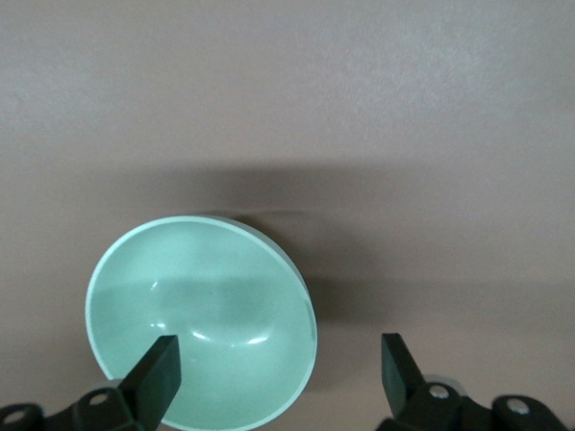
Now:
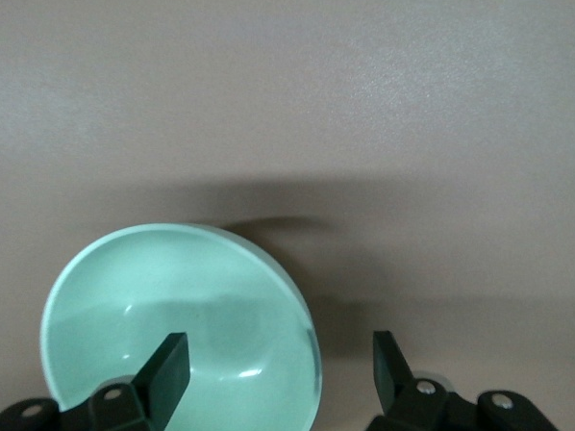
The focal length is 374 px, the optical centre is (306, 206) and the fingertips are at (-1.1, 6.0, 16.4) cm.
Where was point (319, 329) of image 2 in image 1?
[316, 303]
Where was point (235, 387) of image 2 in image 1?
[243, 353]
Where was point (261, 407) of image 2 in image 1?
[265, 369]
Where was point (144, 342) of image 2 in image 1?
[166, 312]
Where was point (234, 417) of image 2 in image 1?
[241, 377]
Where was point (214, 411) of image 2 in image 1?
[225, 372]
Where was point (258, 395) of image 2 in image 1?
[262, 360]
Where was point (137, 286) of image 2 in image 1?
[161, 267]
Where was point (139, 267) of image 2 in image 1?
[164, 251]
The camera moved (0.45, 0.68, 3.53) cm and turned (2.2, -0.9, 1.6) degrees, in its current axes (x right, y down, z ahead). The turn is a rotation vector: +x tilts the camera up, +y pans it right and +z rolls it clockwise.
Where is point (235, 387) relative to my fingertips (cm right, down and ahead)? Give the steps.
Same point in image 1: (243, 353)
Lens distortion: small
Without the rotation = (243, 353) rotated by (-2.2, 0.9, -1.6) degrees = (252, 371)
Disparity in x = 252 - 235 = 17 px
Pixels from centre = 252 - 306 = -54 px
Depth = (focal length · move right - pixels from centre · move ahead) / disparity = (374 · 0.45 - (-54) · 3.53) / 17 = (168.3 - (-190.62)) / 17 = 358.92 / 17 = 21.1 cm
Right of the camera = (x - centre x) · depth / focal length = (235 - 306) · 21.1 / 374 = -4.0 cm
Down from the camera = (y - centre y) · depth / focal length = (387 - 206) · 21.1 / 374 = 10.2 cm
From the fingertips = (right, down, depth) - fingertips = (-4.0, 10.2, 21.1) - (-1.1, 6.0, 16.4) = (-2.9, 4.2, 4.7) cm
Would the fingertips close on that exact spot? no
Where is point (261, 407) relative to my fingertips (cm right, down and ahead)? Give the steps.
Same point in image 1: (265, 369)
Lens distortion: small
Without the rotation = (265, 369) rotated by (-2.2, 0.9, -1.6) degrees = (275, 387)
Disparity in y = 387 - 407 = -20 px
Pixels from centre = 387 - 206 = 181 px
Depth = (focal length · move down - pixels from centre · move ahead) / disparity = (374 · 0.68 - 181 · 3.53) / (-20) = (254.32 - 638.93) / (-20) = -384.61 / (-20) = 19.2 cm
Right of the camera = (x - centre x) · depth / focal length = (261 - 306) · 19.2 / 374 = -2.3 cm
Down from the camera = (y - centre y) · depth / focal length = (407 - 206) · 19.2 / 374 = 10.3 cm
From the fingertips = (right, down, depth) - fingertips = (-2.3, 10.3, 19.2) - (-1.1, 6.0, 16.4) = (-1.2, 4.3, 2.8) cm
Would the fingertips close on that exact spot? no
